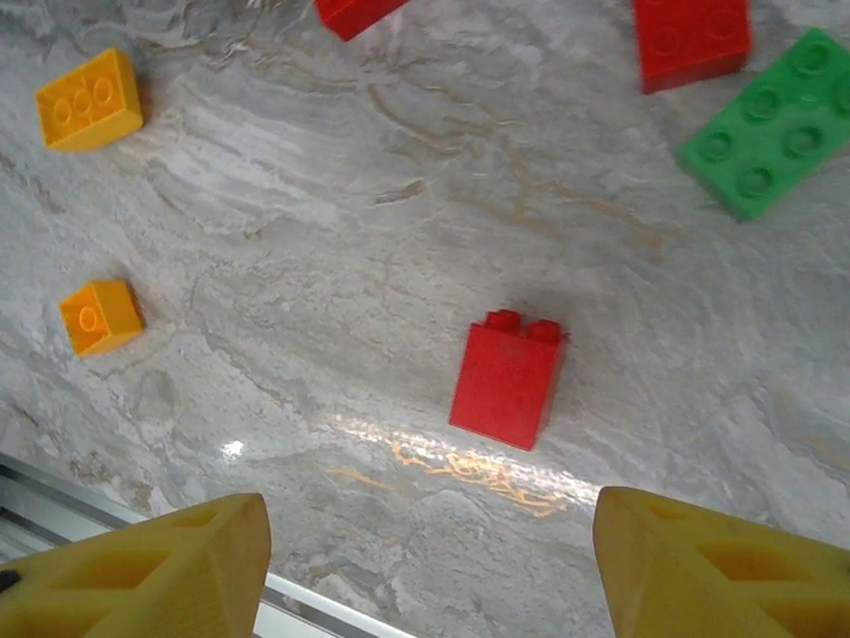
### In which direction, right or left, would the small orange-yellow plastic brick located at x=89, y=106 travel across the frame if it were brought toward the middle?
right

### After a horizontal flip of the picture, would the small orange-yellow plastic brick located at x=89, y=106 sit further to the left or right than the six-stud green brick located at x=786, y=122?
right

### If x were measured leftward from the right edge, which of the six-stud green brick located at x=786, y=122 and the image centre would have the higher x, the centre or the object?
the centre

### Using a depth slice that isolates whichever of the six-stud green brick located at x=786, y=122 and the small orange-yellow plastic brick located at x=89, y=106 is nearer, would the slice exclude the small orange-yellow plastic brick located at x=89, y=106?
yes

### If the two were slid sideways, each keeping its distance from the camera, until they overlapped in the picture, which of the small orange-yellow plastic brick located at x=89, y=106 or the six-stud green brick located at x=786, y=122 would be on top?
the six-stud green brick

